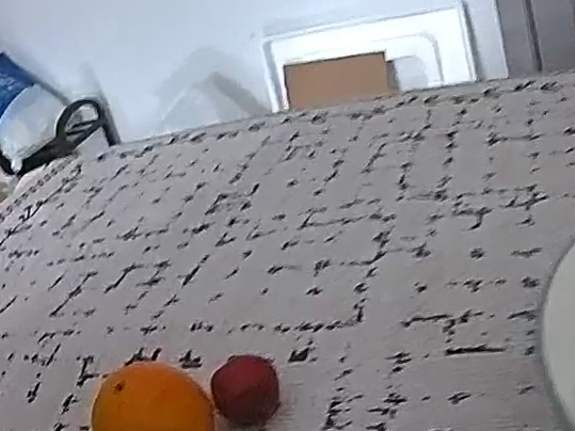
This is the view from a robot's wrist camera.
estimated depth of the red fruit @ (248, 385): 26.1 cm
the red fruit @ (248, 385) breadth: 2.3 cm
